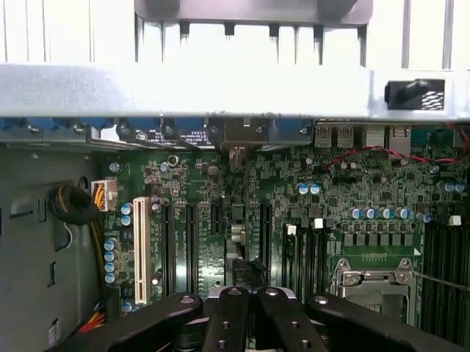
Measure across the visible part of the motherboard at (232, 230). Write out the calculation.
True size: about 27.5 cm
Opposite edges: (105, 225), (425, 238)
Apparent size = sqrt((425 - 105)^2 + (238 - 225)^2) = 320 px
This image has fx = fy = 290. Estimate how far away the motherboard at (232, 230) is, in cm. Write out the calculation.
Distance from the camera = focal length * true size / apparent size = 290 * 27.5 / 320 = 24.9 cm
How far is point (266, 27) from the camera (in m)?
0.26
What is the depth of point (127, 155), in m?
0.24
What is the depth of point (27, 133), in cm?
12.9
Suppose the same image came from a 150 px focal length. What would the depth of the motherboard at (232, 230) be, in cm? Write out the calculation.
Distance from the camera = focal length * true size / apparent size = 150 * 27.5 / 320 = 12.9 cm
